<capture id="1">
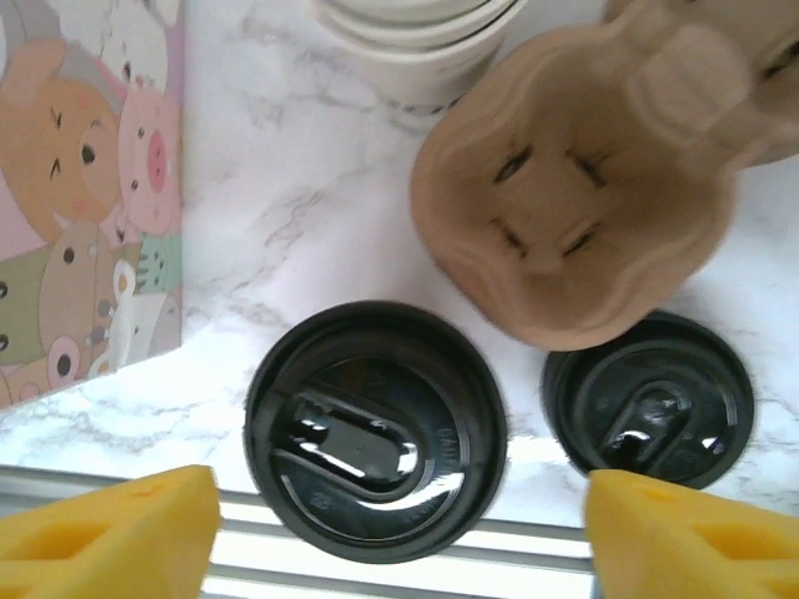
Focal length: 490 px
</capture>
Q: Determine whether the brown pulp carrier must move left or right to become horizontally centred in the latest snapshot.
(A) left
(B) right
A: (A) left
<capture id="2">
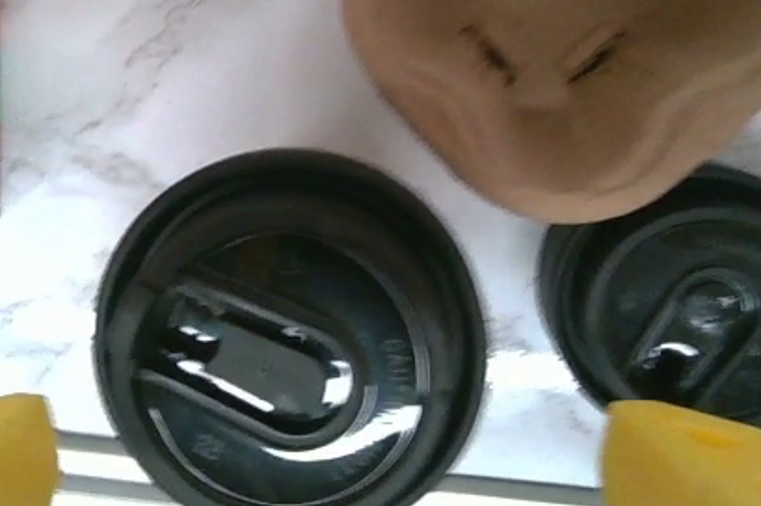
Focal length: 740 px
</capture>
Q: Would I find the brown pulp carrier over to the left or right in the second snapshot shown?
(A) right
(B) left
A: (A) right
